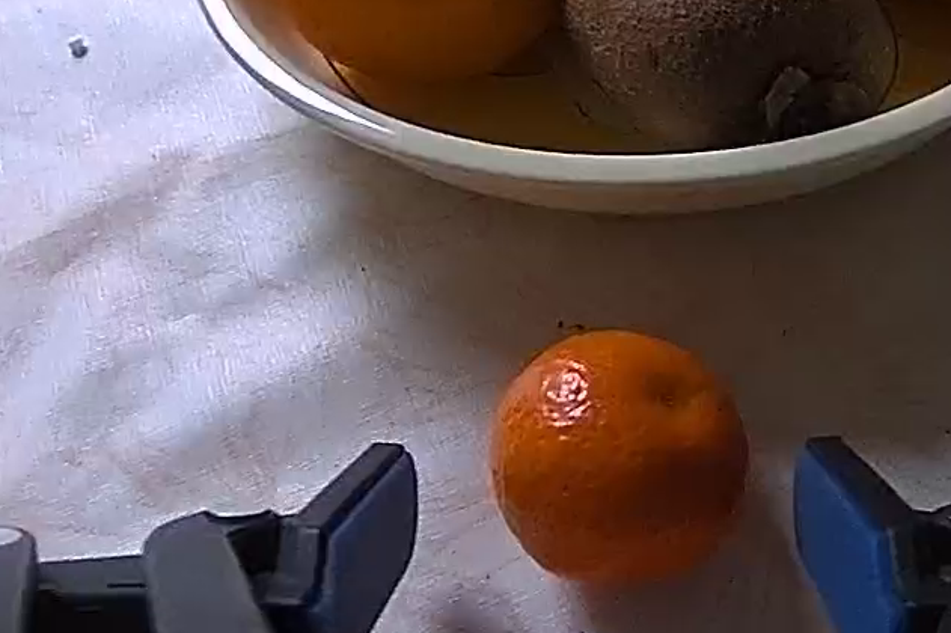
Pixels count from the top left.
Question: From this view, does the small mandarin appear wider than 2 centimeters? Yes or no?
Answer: yes

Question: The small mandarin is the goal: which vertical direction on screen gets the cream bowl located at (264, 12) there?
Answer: down

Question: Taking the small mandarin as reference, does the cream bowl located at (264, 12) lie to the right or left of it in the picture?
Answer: left

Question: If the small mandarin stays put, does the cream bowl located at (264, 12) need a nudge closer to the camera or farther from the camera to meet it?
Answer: closer

